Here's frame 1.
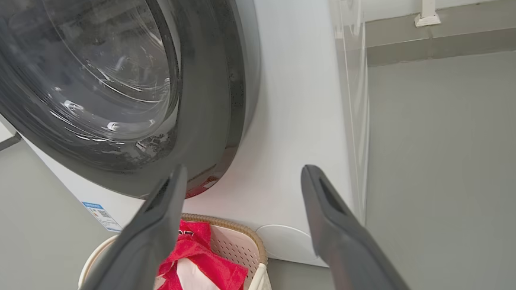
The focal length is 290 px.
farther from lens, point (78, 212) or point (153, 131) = point (78, 212)
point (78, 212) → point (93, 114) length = 511 millimeters
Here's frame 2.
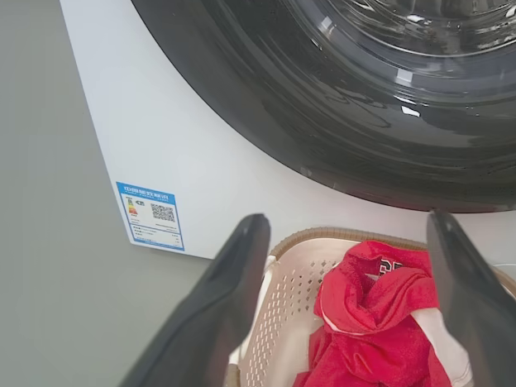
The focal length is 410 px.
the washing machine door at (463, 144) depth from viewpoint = 304 millimeters
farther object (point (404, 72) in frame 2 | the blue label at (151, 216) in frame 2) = the blue label at (151, 216) in frame 2
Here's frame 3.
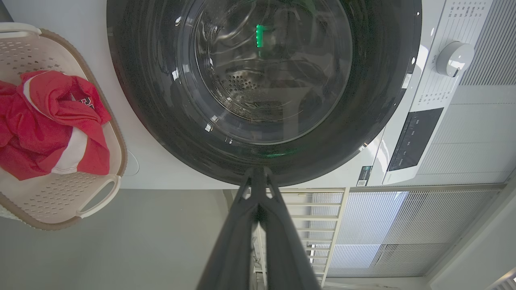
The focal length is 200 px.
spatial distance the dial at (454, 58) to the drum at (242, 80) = 362 millimeters
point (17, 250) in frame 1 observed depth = 762 millimeters
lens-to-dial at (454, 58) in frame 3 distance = 304 millimeters
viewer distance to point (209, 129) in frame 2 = 410 millimeters
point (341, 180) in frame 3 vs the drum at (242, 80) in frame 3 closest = the drum at (242, 80) in frame 3
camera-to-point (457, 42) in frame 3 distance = 300 millimeters
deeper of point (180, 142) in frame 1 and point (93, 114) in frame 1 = point (93, 114) in frame 1
